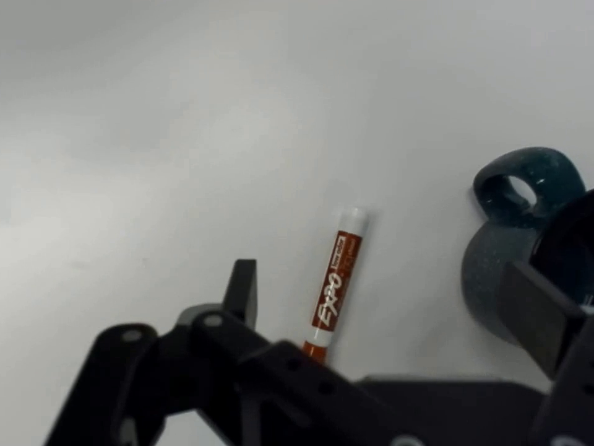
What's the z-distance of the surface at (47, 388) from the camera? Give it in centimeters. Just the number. 29.2
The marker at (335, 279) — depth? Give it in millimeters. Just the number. 297
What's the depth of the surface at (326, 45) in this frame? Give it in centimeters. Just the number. 31.7
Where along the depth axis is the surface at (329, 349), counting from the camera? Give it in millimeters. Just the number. 305
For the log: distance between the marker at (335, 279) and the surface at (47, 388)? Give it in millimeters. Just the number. 200
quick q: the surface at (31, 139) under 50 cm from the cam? yes
